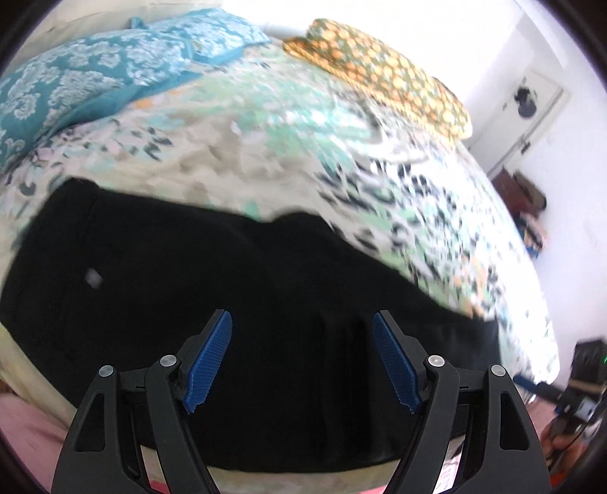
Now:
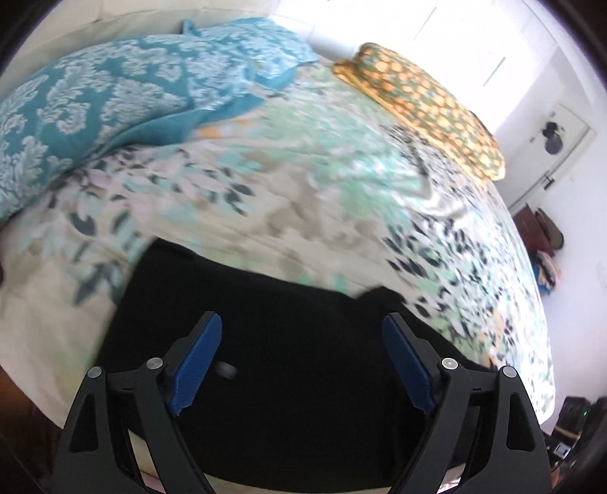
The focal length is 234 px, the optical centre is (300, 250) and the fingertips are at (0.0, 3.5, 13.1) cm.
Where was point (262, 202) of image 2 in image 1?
[178, 149]
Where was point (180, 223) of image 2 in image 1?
[100, 172]
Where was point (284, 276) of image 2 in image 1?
[185, 202]
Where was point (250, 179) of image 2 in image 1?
[171, 133]
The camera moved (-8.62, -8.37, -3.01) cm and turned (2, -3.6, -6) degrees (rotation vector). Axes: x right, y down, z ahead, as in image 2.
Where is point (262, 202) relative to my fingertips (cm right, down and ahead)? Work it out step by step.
In image 1: (178, 149)
Lens distortion: too large to triangulate
Estimated depth: about 32.4 cm
Right of the camera: about -5.4 cm
Down from the camera: about -6.9 cm
From the fingertips = (right, down, depth) - fingertips = (-5.4, -6.9, 32.4) - (0.0, 3.5, 13.1) = (-5.4, -10.4, 19.3) cm
Between the fingers? no
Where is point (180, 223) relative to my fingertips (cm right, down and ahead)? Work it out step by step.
In image 1: (100, 172)
Lens distortion: too large to triangulate
Estimated depth: about 25.2 cm
Right of the camera: about -14.3 cm
Down from the camera: about -3.3 cm
From the fingertips = (right, down, depth) - fingertips = (-14.3, -3.3, 25.2) - (0.0, 3.5, 13.1) = (-14.3, -6.8, 12.1) cm
Between the fingers? no
